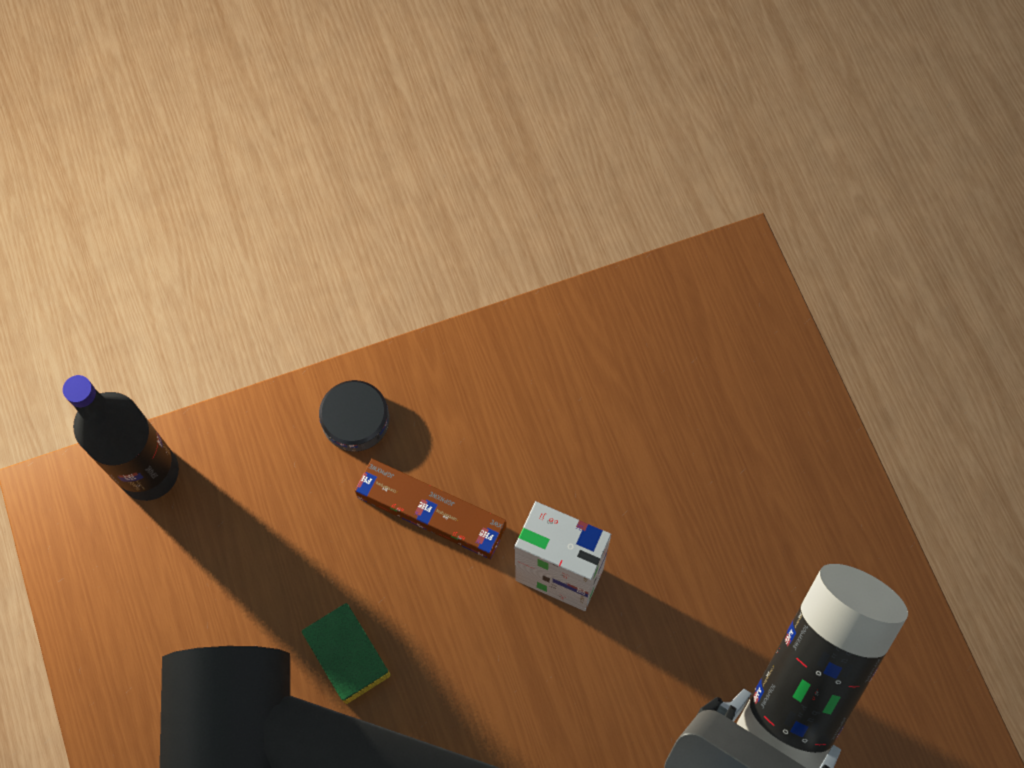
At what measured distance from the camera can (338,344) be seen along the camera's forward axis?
2.851 m

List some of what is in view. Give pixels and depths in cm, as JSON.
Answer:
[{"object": "sponge", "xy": [345, 653], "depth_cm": 166.2}]

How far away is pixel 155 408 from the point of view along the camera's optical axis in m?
2.807

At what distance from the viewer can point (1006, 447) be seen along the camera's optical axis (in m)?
2.764

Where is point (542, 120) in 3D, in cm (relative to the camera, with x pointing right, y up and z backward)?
(6.4, 55.7, -302.2)

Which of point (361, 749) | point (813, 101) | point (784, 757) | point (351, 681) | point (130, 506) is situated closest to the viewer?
point (361, 749)

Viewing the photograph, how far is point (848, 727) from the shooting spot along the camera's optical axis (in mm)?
1662

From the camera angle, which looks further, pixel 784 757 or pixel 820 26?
pixel 820 26

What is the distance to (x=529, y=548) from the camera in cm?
156.0

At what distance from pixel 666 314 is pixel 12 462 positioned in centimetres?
151.1

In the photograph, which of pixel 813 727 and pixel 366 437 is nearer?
pixel 813 727

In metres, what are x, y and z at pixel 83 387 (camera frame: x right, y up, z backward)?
(-0.448, -0.004, -1.495)

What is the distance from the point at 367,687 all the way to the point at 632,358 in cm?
52.7

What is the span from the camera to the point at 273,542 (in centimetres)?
174.4

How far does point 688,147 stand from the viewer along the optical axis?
2.997 meters

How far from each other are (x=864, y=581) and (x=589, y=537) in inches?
13.06

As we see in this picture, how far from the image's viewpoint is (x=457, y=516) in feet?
5.635

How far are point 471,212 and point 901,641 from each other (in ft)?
4.979
